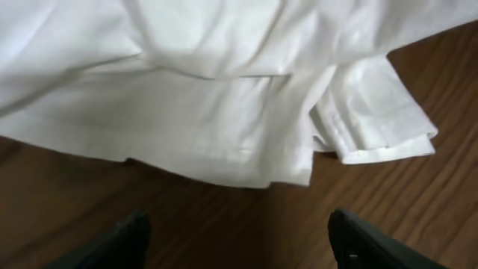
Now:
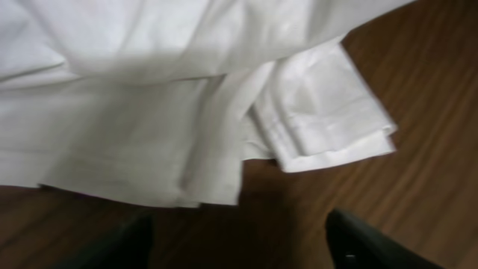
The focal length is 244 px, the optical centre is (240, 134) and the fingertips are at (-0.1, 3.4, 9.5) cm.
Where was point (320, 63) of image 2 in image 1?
[371, 71]
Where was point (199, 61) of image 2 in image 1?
[270, 61]
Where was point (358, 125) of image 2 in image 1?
[408, 127]
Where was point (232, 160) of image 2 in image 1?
[306, 147]
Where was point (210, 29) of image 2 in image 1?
[282, 33]
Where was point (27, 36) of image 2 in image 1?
[118, 29]
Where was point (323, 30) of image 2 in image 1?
[392, 40]
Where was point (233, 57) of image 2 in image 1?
[301, 59]
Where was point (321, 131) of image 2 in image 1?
[378, 130]
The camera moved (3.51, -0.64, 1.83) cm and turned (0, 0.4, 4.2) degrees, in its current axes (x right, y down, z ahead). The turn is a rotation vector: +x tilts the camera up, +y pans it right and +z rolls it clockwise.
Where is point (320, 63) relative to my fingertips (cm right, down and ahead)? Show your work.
Match in image 1: (371, 71)
Lens distortion: small
Without the rotation = (371, 71) rotated by (0, -0.4, -4.2) degrees = (364, 62)
Disparity in x = 364 - 320 = 44 px
Pixels from centre = 364 - 240 = 124 px
Depth = (focal length × move right - pixels from centre × move ahead) / disparity = (244 × 3.51 - 124 × 1.83) / 44 = (856.44 - 226.92) / 44 = 629.52 / 44 = 14.3 cm
Right of the camera = (x - centre x) × depth / focal length = (320 - 240) × 14.3 / 244 = 4.7 cm
Down from the camera = (y - centre y) × depth / focal length = (63 - 134) × 14.3 / 244 = -4.2 cm
Offset = (right, down, depth) - fingertips = (4.7, -4.2, 14.3) - (-0.1, 3.4, 9.5) = (4.8, -7.6, 4.8) cm
Between the fingers? no
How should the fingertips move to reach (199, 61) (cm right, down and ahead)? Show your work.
Match in image 1: (270, 61)
Lens distortion: small
Without the rotation = (270, 61) rotated by (0, -0.4, -4.2) degrees = (263, 59)
Disparity in x = 263 - 199 = 64 px
Pixels from centre = 263 - 240 = 23 px
Depth = (focal length × move right - pixels from centre × move ahead) / disparity = (244 × 3.51 - 23 × 1.83) / 64 = (856.44 - 42.09) / 64 = 814.35 / 64 = 12.7 cm
Right of the camera = (x - centre x) × depth / focal length = (199 - 240) × 12.7 / 244 = -2.1 cm
Down from the camera = (y - centre y) × depth / focal length = (61 - 134) × 12.7 / 244 = -3.8 cm
Offset = (right, down, depth) - fingertips = (-2.1, -3.8, 12.7) - (-0.1, 3.4, 9.5) = (-2.0, -7.2, 3.2) cm
Between the fingers? no
